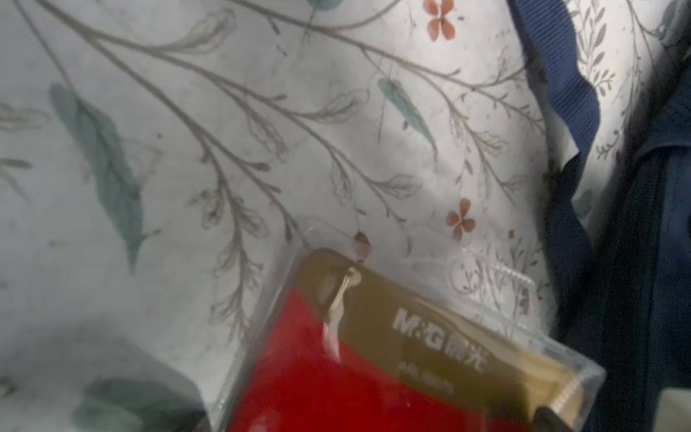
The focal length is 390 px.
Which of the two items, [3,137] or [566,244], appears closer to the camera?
[3,137]

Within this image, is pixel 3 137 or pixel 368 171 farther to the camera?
pixel 368 171

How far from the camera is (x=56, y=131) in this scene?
75 millimetres

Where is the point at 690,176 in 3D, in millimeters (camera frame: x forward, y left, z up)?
(159, -147, 16)

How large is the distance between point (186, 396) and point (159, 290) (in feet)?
0.084

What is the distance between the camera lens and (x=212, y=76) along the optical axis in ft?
0.286

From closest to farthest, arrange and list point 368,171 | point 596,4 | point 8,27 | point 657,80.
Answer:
point 8,27, point 368,171, point 596,4, point 657,80

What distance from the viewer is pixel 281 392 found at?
94 millimetres

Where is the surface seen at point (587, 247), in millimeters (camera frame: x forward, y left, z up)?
(179, -113, -13)

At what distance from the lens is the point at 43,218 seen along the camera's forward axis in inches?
3.02

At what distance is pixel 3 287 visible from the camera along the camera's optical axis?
0.247 ft

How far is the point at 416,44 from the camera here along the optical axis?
0.375 ft

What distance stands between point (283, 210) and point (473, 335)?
0.055 meters

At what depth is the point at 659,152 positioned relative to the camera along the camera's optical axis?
17.1 centimetres

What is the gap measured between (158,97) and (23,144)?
24 millimetres

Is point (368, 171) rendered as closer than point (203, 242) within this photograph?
No

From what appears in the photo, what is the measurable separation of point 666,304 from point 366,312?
5.41 inches

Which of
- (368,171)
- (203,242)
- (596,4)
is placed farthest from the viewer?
(596,4)

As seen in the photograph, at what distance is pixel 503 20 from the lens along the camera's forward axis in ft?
0.430

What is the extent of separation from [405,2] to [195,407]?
4.44 inches

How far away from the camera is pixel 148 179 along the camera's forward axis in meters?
0.084

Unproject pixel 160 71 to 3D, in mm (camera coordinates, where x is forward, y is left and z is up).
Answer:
(82, 38, 28)

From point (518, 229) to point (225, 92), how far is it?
4.74 inches
